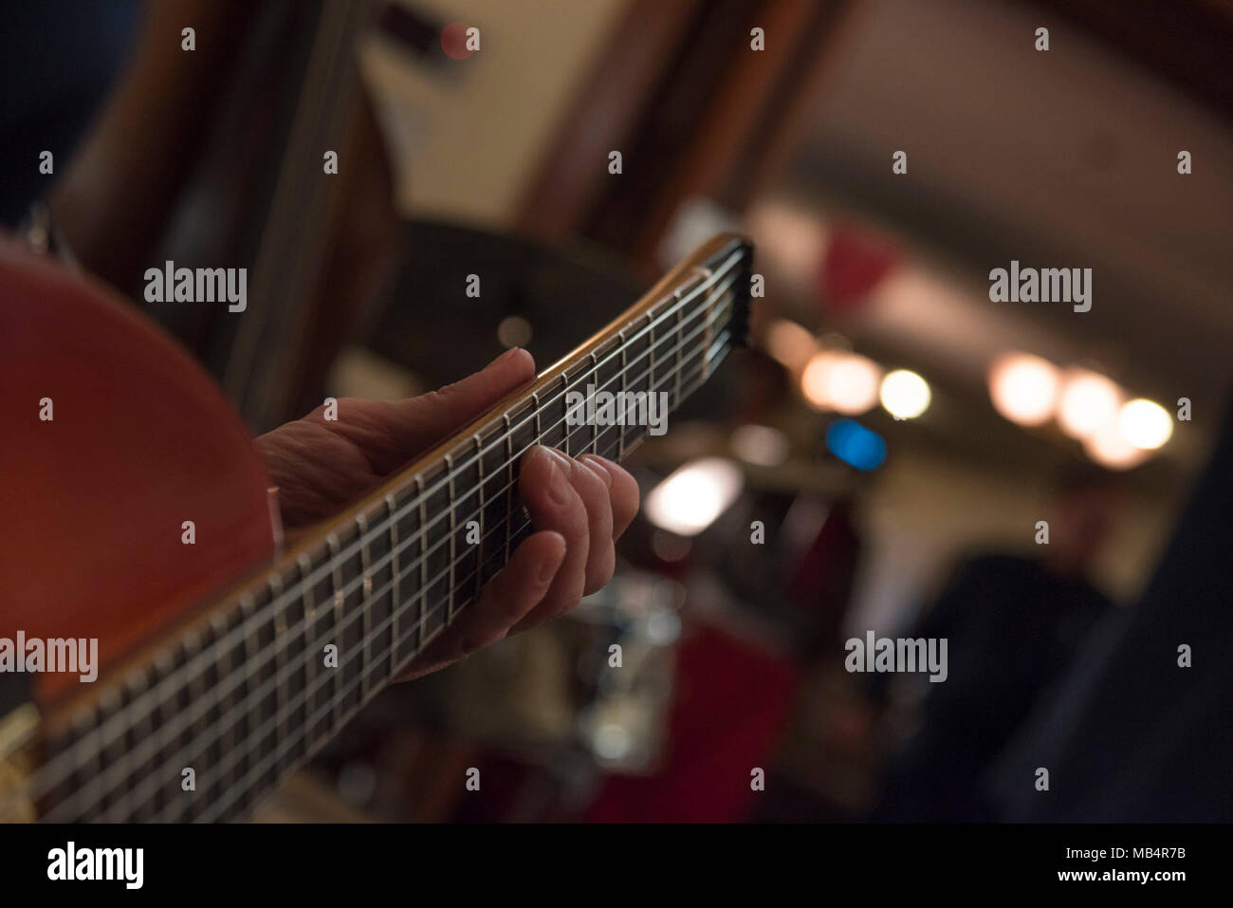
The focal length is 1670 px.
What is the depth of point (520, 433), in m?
0.72
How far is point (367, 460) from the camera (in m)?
0.81
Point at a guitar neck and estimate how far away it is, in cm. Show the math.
Location: (371, 582)
Edge pixels: (50, 818), (746, 275)
Size in pixels = sqrt((746 - 50)^2 + (818 - 275)^2) = 883 px
True size ≈ 34.0 cm
Distance from the camera = focal length * true size / size in pixels = 1670 * 34.0 / 883 = 64.3 cm
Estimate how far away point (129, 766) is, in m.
0.56
